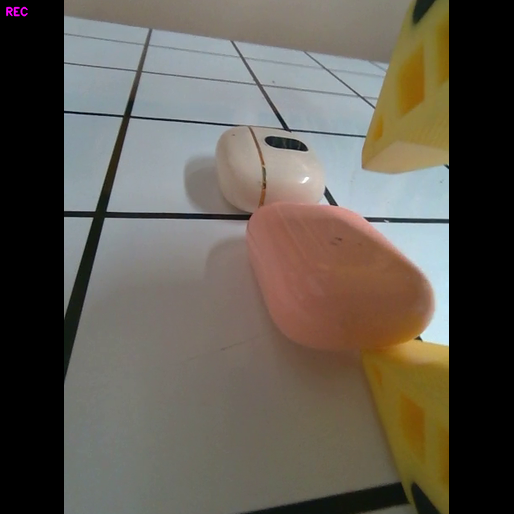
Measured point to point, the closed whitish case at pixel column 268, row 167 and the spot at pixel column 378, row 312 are 7 cm apart.
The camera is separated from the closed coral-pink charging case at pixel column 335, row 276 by 8 cm.
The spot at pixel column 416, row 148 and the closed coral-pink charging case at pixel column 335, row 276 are 4 cm apart.
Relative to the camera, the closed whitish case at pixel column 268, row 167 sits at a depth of 13 cm.
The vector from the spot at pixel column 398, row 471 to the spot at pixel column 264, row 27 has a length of 56 cm.
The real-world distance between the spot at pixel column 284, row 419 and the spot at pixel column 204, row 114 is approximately 20 cm.
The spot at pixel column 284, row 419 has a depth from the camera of 8 cm.
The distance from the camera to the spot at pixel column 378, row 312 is 8 cm.
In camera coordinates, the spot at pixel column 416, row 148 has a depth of 8 cm.
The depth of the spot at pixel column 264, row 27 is 48 cm.
